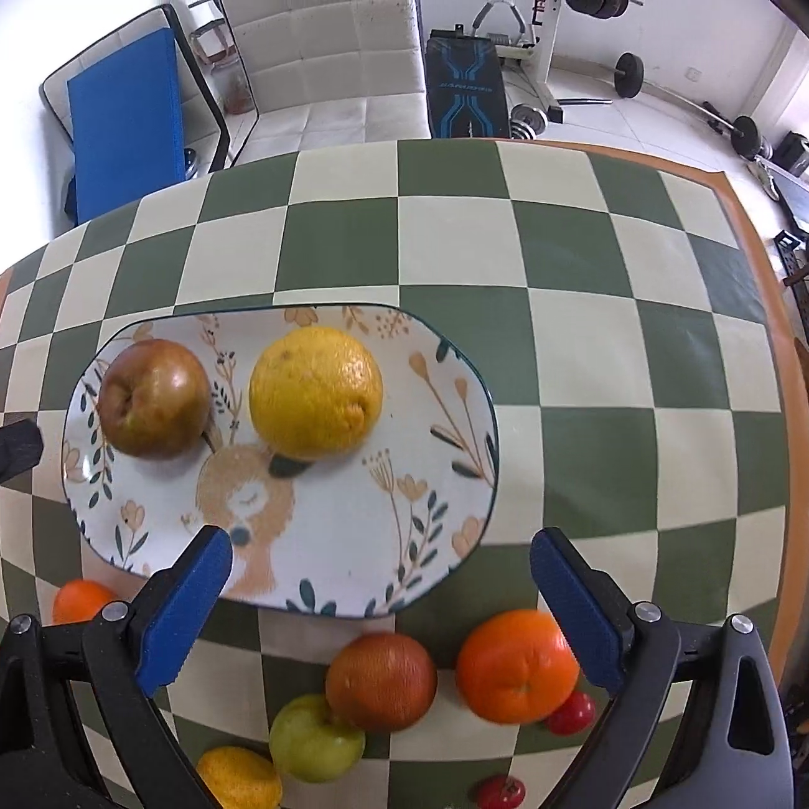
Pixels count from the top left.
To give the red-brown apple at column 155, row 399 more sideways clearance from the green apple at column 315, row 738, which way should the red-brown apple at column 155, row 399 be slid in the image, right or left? Left.
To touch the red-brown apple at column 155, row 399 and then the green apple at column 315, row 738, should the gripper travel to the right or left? Right.
